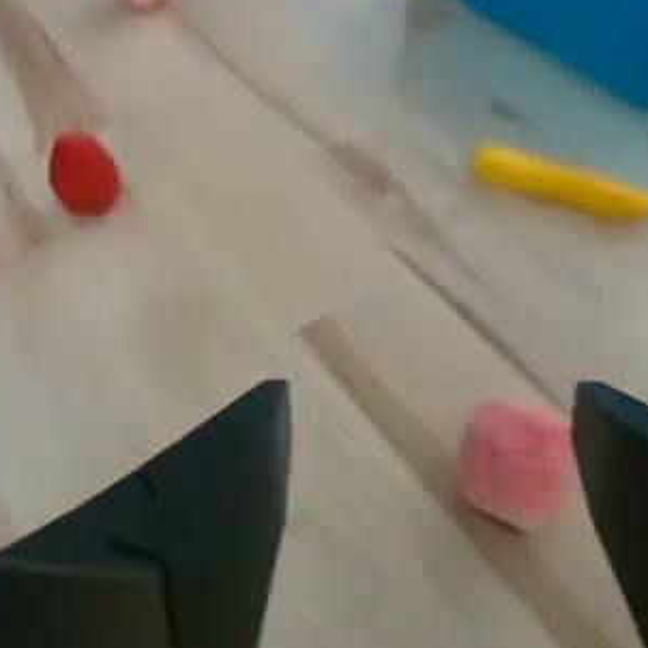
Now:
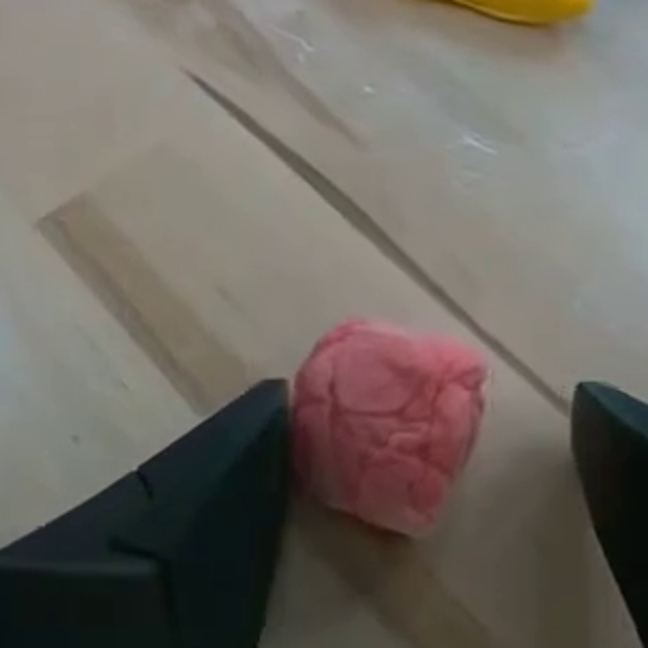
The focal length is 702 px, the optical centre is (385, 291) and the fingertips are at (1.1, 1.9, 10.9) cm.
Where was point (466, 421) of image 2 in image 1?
[563, 460]
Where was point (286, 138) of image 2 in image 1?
[449, 289]
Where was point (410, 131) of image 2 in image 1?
[532, 290]
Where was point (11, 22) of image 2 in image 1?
[274, 204]
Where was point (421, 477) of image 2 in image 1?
[536, 492]
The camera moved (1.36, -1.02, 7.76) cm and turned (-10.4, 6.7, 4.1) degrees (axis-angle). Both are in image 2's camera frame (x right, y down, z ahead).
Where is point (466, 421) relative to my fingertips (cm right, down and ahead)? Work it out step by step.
In image 1: (563, 460)
Lens distortion: small
Corrected for the turn = (563, 460) rotated by (10.4, -6.7, -4.1) degrees = (481, 318)
Shift in y = 318 − 421 = -103 px
Pixels from centre = 318 − 291 = 27 px
Depth = (focal length × move down − pixels from centre × move ahead) / shift = (702 × (-1.02) − 27 × 7.76) / (-103) = (-716.04 − 209.52) / (-103) = -925.56 / (-103) = 9.0 cm
Right of the camera = (x − centre x) × depth / focal length = (466 − 385) × 9.0 / 702 = 1.0 cm
Down from the camera = (y − centre y) × depth / focal length = (421 − 291) × 9.0 / 702 = 1.7 cm
Offset = (right, down, depth) − fingertips = (1.0, 1.7, 9.0) − (1.1, 1.9, 10.9) = (-0.1, -0.2, -1.9) cm
Would closing now pinch that exact spot? yes
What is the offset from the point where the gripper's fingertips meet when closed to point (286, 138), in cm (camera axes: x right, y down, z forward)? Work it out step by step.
In image 1: (449, 289)
Lens distortion: small
Corrected for the turn = (449, 289) rotated by (10.4, -6.7, -4.1) degrees = (362, 159)
Shift in x = 362 − 286 = 76 px
Pixels from centre = 362 − 385 = -23 px
Depth = (focal length × move right − pixels from centre × move ahead) / shift = (702 × 1.36 − (-23) × 7.76) / 76 = (954.72 − (-178.48)) / 76 = 1133.2 / 76 = 14.9 cm
Right of the camera = (x − centre x) × depth / focal length = (286 − 385) × 14.9 / 702 = -2.1 cm
Down from the camera = (y − centre y) × depth / focal length = (138 − 291) × 14.9 / 702 = -3.2 cm
Offset = (right, down, depth) − fingertips = (-2.1, -3.2, 14.9) − (1.1, 1.9, 10.9) = (-3.2, -5.1, 4.0) cm
Would closing now pinch that exact spot? no
